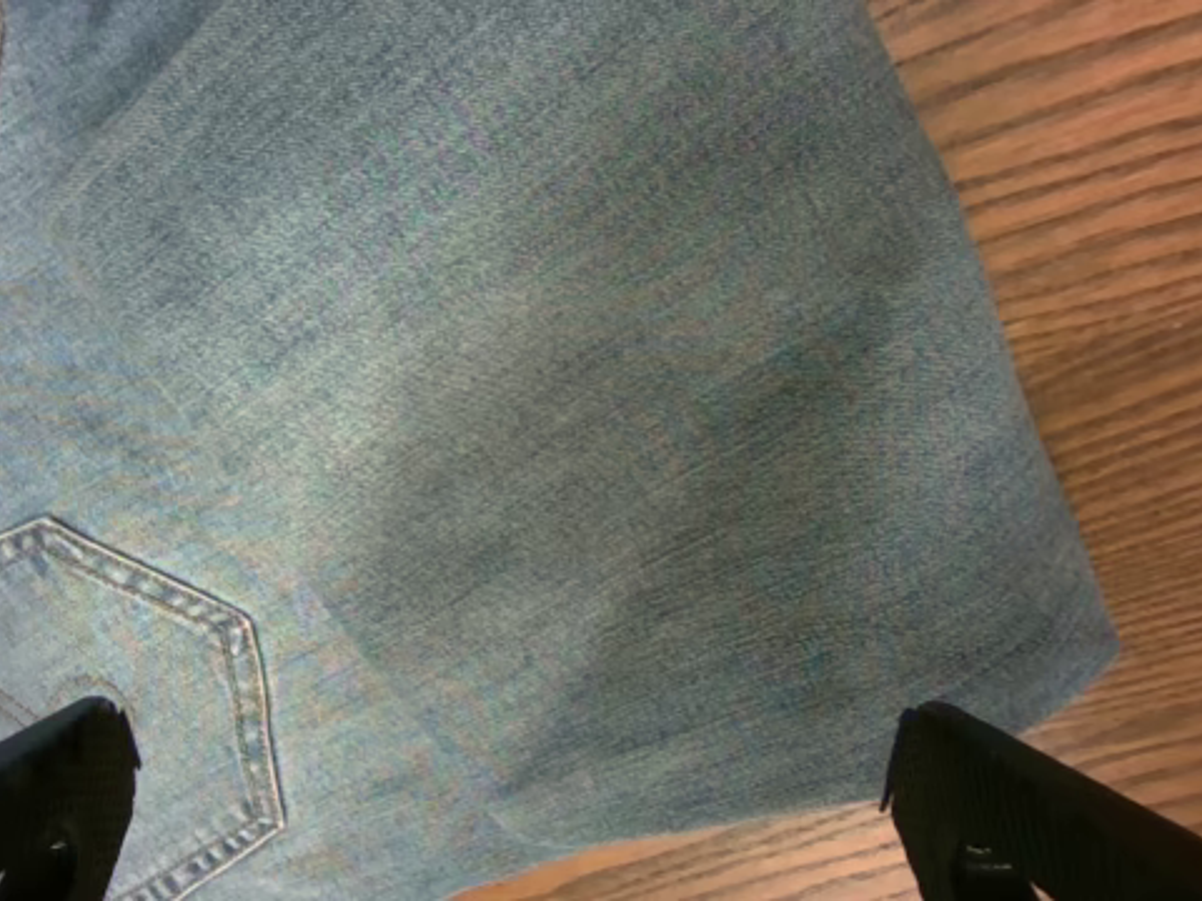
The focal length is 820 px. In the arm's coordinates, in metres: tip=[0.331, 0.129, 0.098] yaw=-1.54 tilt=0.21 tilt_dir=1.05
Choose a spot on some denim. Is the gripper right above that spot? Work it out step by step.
Denim: at (409, 416)
Spot straight below the gripper: (593, 454)
Gap right in the picture ~ -0.046 m
Gap up in the picture ~ 0.006 m
Picture right, in the arm's axes = (cos(yaw), sin(yaw)) = (cos(-1.54), sin(-1.54)) = (0.031, -1.000)
Picture up, in the arm's axes = (-sin(yaw), cos(yaw)) = (1.000, 0.031)
Move = gap right * picture right + gap up * picture up = -0.046 * (0.031, -1.000) + 0.006 * (1.000, 0.031) = (0.005, 0.046) m
Target = tip + move = (0.331, 0.129) + (0.005, 0.046) = (0.336, 0.175) m
Distance to move = sqrt(0.005**2 + 0.046**2) = 0.046 m
Lined up (within 0.02 m)? 0.046 >= 0.02, so no
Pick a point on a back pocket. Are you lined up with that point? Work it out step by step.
Back pocket: at (36, 624)
Spot straight below the gripper: (593, 454)
Gap right in the picture ~ -0.168 m
Gap up in the picture ~ -0.068 m
Picture right, in the arm's axes = (cos(yaw), sin(yaw)) = (cos(-1.54), sin(-1.54)) = (0.031, -1.000)
Picture up, in the arm's axes = (-sin(yaw), cos(yaw)) = (1.000, 0.031)
Move = gap right * picture right + gap up * picture up = -0.168 * (0.031, -1.000) + (-0.068) * (1.000, 0.031) = (-0.073, 0.166) m
Target = tip + move = (0.331, 0.129) + (-0.073, 0.166) = (0.258, 0.295) m
Distance to move = sqrt((-0.073)**2 + 0.166**2) = 0.181 m
Lined up (within 0.02 m)? 0.181 >= 0.02, so no
